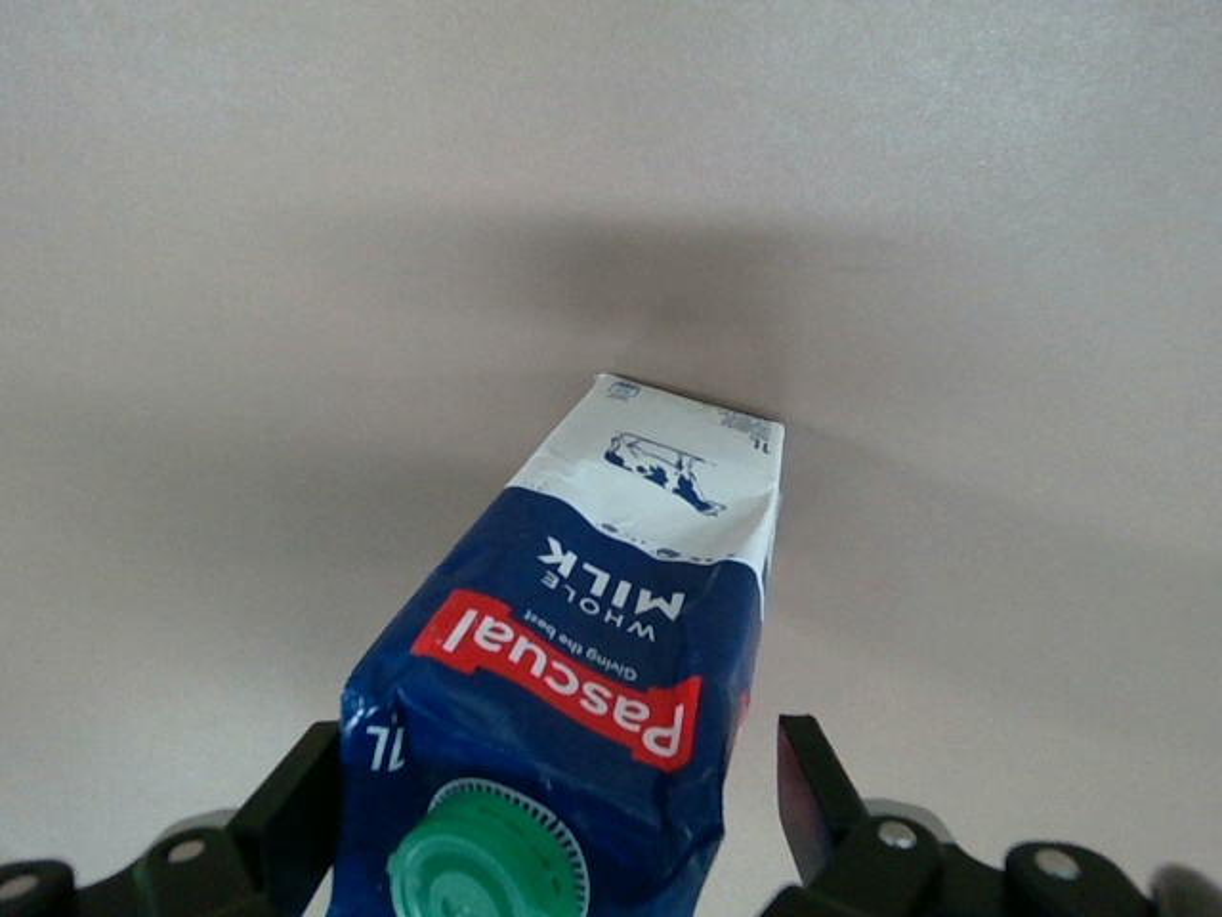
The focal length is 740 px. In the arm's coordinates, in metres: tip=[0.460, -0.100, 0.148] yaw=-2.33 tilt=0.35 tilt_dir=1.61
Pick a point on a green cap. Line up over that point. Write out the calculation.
Green cap: at (482, 858)
Spot straight below the gripper: (676, 480)
Error right in the image: about 0.002 m
Error up in the image: about 0.016 m (measured in the arm's xy plane; from this camera angle, the point appears below the landing spot)
Image right, in the arm's axes = (cos(yaw), sin(yaw)) = (cos(-2.33), sin(-2.33)) = (-0.688, -0.725)
Image up, in the arm's axes = (-sin(yaw), cos(yaw)) = (0.725, -0.688)
Move = error right * image right + error up * image up = 0.002 * (-0.688, -0.725) + 0.016 * (0.725, -0.688) = (0.010, -0.012) m
Goal = tip + move = (0.460, -0.100) + (0.010, -0.012) = (0.470, -0.112) m
Length of the move = sqrt(0.010^2 + (-0.012)^2) = 0.016 m
Already lined up (within 0.02 m)? 0.016 < 0.02, so yes
